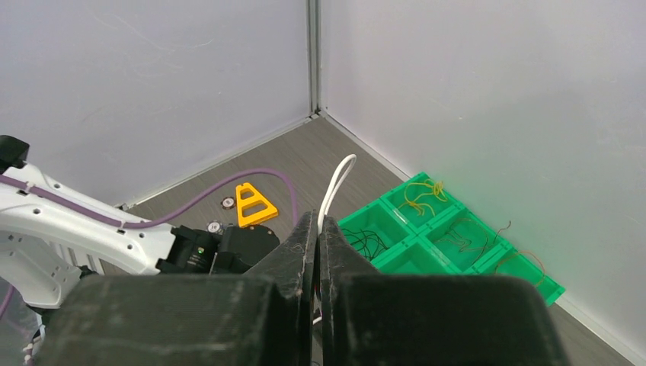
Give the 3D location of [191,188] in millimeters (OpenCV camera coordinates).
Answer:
(-351, 12, 866)

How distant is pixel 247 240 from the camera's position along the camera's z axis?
0.385 m

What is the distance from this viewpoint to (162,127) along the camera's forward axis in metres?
0.832

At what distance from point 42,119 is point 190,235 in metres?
0.512

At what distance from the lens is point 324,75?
3.295ft

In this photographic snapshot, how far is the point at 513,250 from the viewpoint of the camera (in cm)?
67.7

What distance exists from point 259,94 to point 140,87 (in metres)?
0.313

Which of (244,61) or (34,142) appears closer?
(34,142)

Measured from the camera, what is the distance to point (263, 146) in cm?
97.0

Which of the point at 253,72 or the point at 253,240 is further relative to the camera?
the point at 253,72

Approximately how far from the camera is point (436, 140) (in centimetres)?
76.8

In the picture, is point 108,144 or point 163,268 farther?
point 108,144

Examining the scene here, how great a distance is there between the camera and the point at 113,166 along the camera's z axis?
2.675 ft

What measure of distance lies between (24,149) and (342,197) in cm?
62.1

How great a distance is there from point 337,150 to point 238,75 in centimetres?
33.9

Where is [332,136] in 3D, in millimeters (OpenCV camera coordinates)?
(23, -146, 1003)

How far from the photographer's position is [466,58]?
0.617 meters
